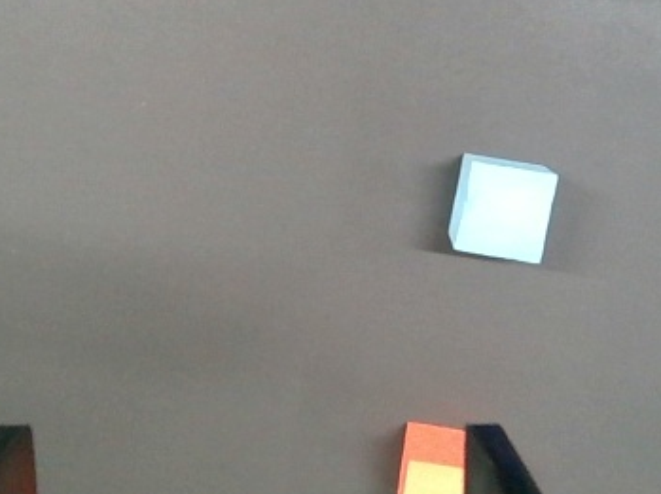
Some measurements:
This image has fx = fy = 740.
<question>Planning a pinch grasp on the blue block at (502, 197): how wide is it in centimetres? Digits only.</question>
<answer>6.1</answer>
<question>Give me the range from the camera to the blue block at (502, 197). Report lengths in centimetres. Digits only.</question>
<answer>49.2</answer>
